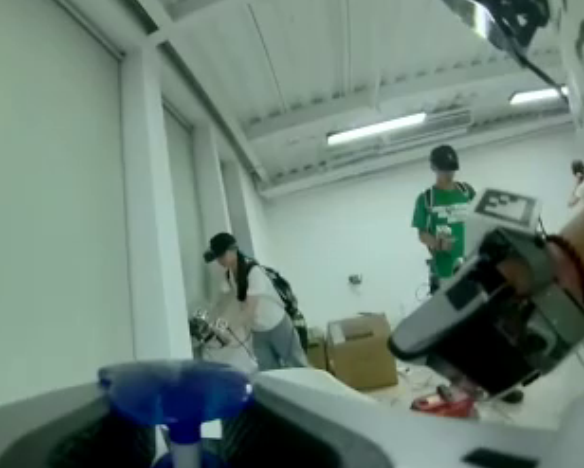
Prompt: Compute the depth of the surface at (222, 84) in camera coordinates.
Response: 2.31 meters.

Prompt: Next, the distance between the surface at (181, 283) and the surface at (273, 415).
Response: 1.28 meters.

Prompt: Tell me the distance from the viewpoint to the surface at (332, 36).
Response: 2.19 meters.

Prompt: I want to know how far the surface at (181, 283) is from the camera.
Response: 1.24 meters.

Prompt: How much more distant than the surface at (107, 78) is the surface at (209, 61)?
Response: 0.85 meters.

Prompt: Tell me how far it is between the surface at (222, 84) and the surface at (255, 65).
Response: 0.33 meters.

